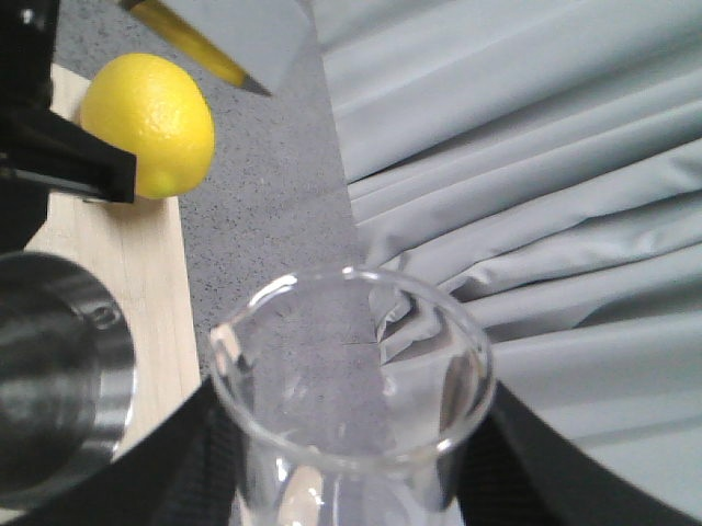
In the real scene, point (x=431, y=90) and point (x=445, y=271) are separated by 0.221 metres, point to point.
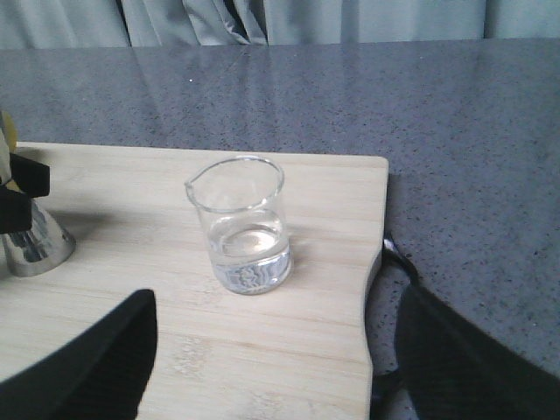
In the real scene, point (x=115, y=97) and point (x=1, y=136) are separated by 0.311 metres, point to point.
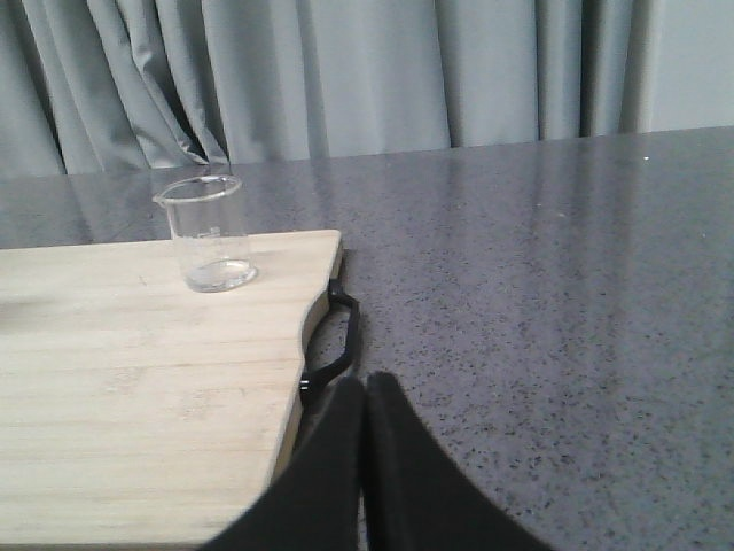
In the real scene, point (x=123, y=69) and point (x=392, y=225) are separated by 0.442 metres, point to point.
